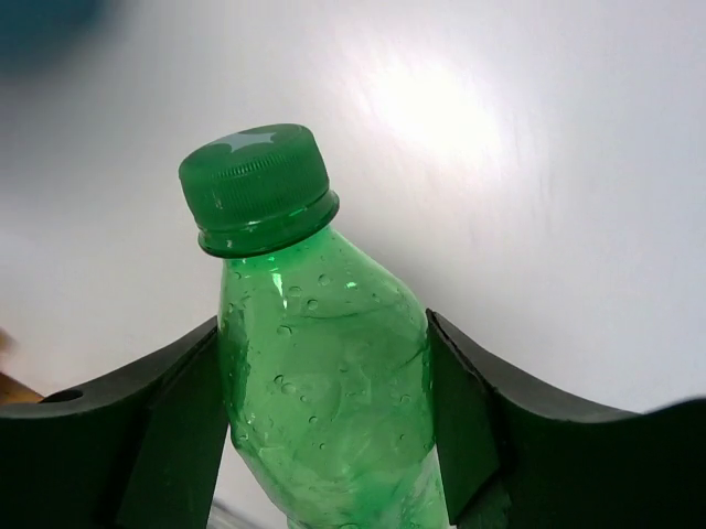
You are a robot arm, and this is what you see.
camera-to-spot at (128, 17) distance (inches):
12
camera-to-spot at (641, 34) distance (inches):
10
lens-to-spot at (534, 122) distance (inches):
11
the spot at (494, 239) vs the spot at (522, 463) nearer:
spot at (522, 463)
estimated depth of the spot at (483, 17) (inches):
11
